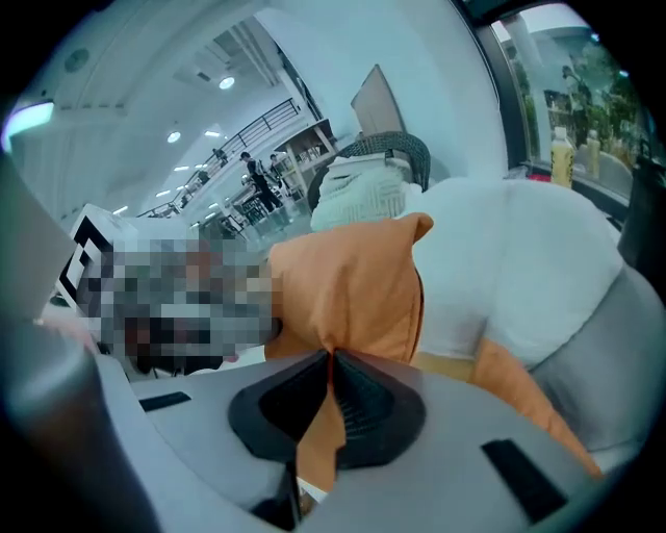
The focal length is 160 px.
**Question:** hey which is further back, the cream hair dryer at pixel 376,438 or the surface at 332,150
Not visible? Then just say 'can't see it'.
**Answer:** can't see it

**Question:** Where in the image do you see an orange cushion, and how far from the camera (in inches)? Not visible? Then just say 'can't see it'.
**Answer:** 354,290, 4 inches

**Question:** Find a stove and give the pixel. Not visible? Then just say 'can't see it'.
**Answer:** can't see it

**Question:** Depth-wise, the surface at 191,211 or the surface at 373,177: which comes first?
**Answer:** surface at 373,177

**Question:** Does the surface at 290,154 appear deeper in the image than the surface at 331,299?
**Answer:** yes

